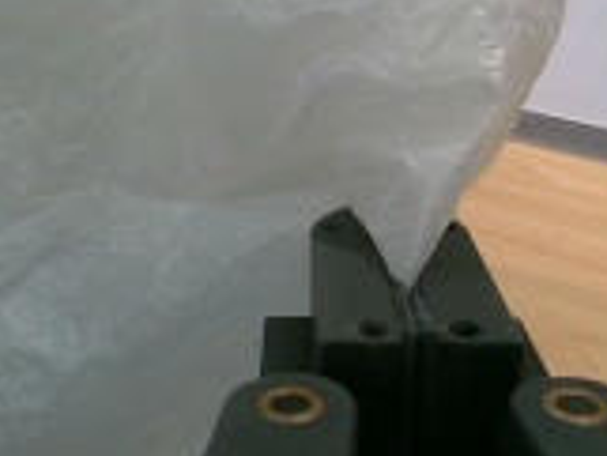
the surface at 420,258 z-depth	10 cm
camera proximity the surface at 182,99 vs the surface at 344,47	the surface at 344,47
3D distance between the surface at 344,47 and the surface at 88,314	7 cm
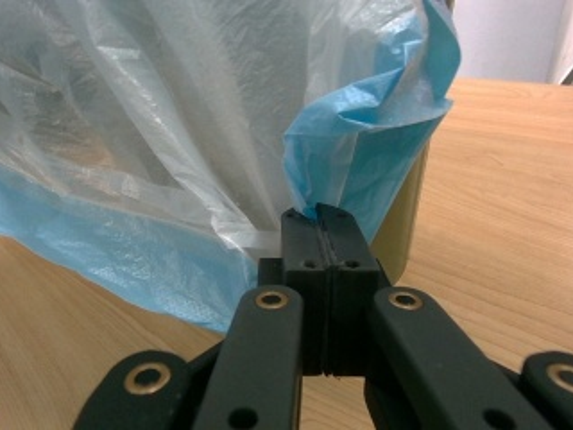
the surface at 468,52 z-depth	166 cm
camera proximity the surface at 310,343 vs the surface at 339,77	the surface at 310,343
3D distance between the surface at 532,248 and the surface at 226,20	24 cm
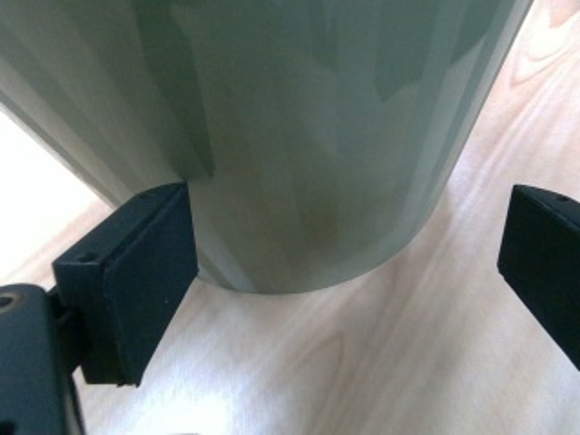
the surface at 127,203 z-depth	9 cm
camera proximity the surface at 249,314 vs the bin wall seen at 305,136	the bin wall seen at 305,136
3D distance between the surface at 133,301 and the bin wall seen at 305,136	5 cm
